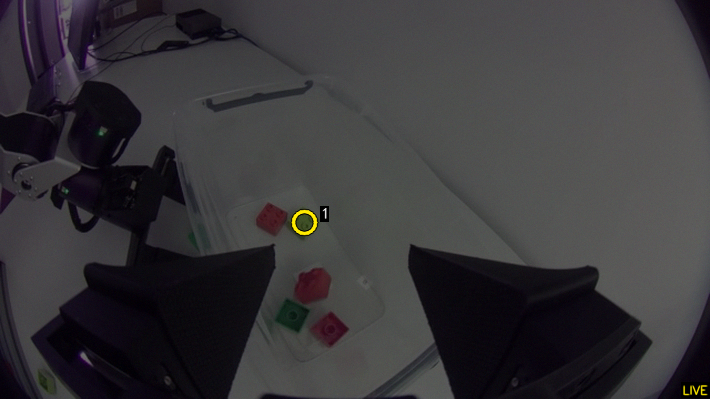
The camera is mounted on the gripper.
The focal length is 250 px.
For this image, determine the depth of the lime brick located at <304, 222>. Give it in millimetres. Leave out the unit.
327

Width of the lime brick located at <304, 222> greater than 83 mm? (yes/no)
No

